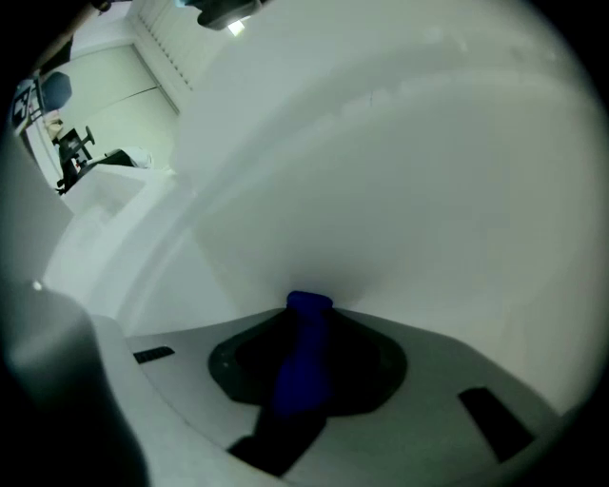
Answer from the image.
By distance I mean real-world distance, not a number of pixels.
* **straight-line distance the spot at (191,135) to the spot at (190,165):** 0.023 m
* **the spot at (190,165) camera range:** 0.077 m
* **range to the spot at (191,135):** 0.071 m
